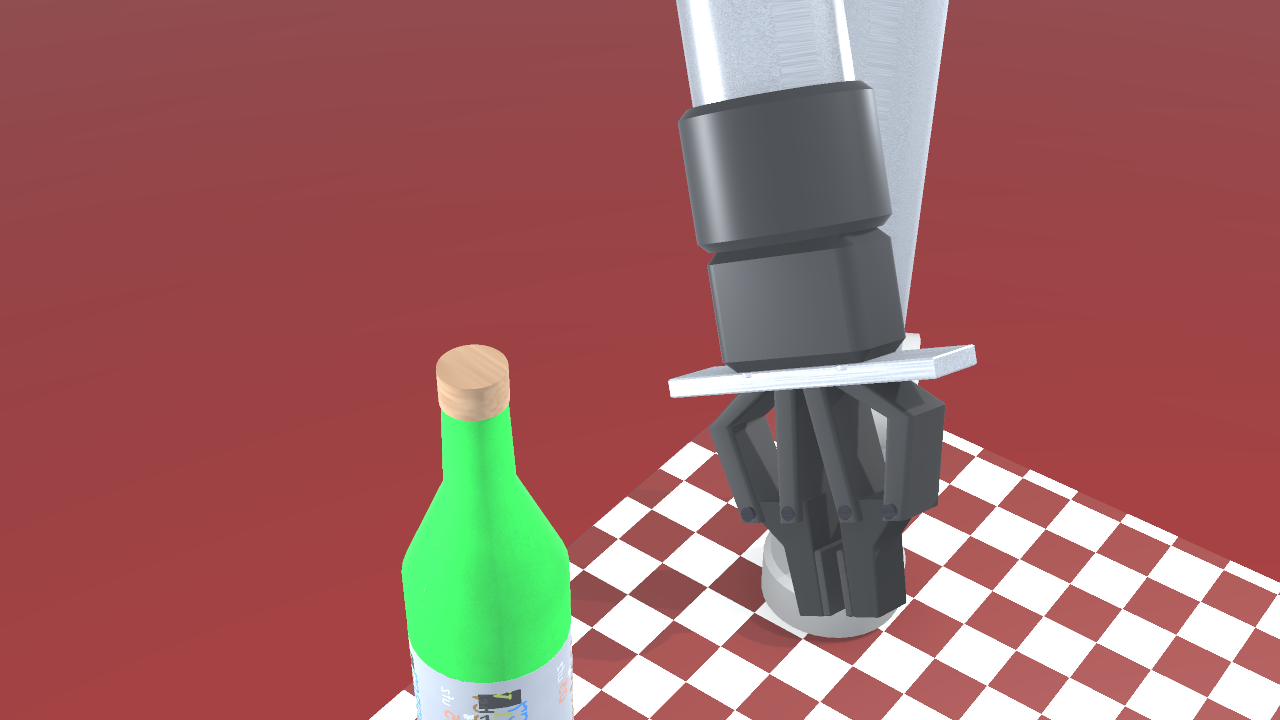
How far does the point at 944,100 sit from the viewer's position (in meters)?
3.167

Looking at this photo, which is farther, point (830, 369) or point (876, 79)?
point (876, 79)

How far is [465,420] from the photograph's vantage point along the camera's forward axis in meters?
0.735

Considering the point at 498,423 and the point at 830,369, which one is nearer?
the point at 830,369

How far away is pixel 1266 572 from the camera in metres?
2.233

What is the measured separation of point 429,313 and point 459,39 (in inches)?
34.12

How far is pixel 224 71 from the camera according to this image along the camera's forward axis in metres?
3.239

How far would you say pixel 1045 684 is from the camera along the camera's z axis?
0.998 metres

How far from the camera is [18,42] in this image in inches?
130.85

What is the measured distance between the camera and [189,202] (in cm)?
289.4

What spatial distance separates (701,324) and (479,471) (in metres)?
1.896

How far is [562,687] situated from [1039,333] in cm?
190.8

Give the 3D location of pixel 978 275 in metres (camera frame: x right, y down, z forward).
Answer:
(0.521, -0.130, 2.741)

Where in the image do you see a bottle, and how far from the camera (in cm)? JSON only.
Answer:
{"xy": [486, 567], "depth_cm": 77.0}

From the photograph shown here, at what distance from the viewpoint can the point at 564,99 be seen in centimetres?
316.4

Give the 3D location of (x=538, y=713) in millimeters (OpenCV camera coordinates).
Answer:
(-47, 164, 824)

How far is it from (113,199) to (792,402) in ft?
8.380

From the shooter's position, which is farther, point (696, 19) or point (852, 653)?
point (852, 653)
